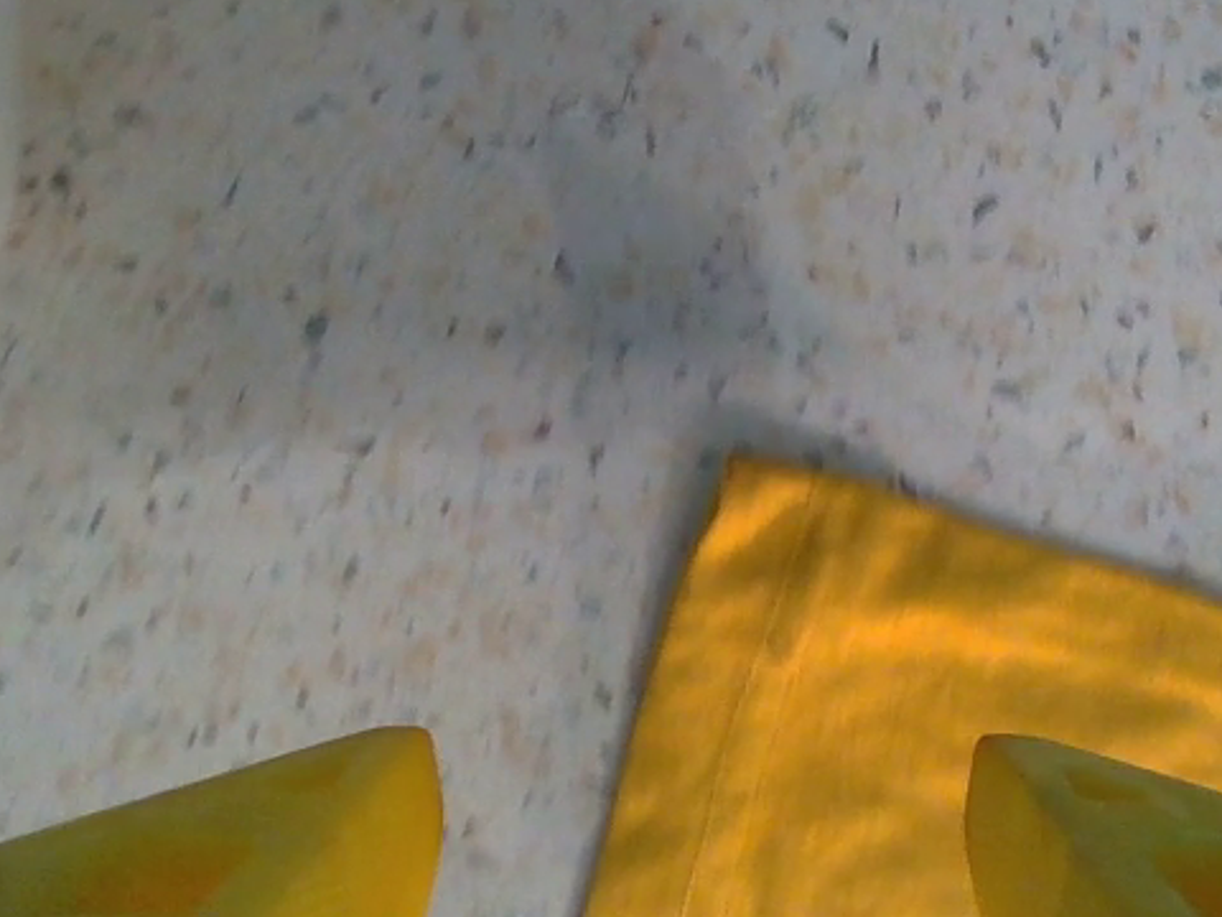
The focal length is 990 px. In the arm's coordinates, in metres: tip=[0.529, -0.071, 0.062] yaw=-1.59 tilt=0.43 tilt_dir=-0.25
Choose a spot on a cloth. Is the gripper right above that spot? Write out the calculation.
Cloth: at (854, 632)
Spot straight below the gripper: (670, 658)
Error right in the picture ~ 0.025 m
Error up in the picture ~ 0.003 m
Picture right, in the arm's axes = (cos(yaw), sin(yaw)) = (cos(-1.59), sin(-1.59)) = (-0.019, -1.000)
Picture up, in the arm's axes = (-sin(yaw), cos(yaw)) = (1.000, -0.019)
Move = error right * picture right + error up * picture up = 0.025 * (-0.019, -1.000) + 0.003 * (1.000, -0.019) = (0.003, -0.025) m
Target = tip + move = (0.529, -0.071) + (0.003, -0.025) = (0.532, -0.096) m
Distance to move = sqrt(0.003**2 + (-0.025)**2) = 0.025 m
Lined up (within 0.02 m)? 0.025 >= 0.02, so no
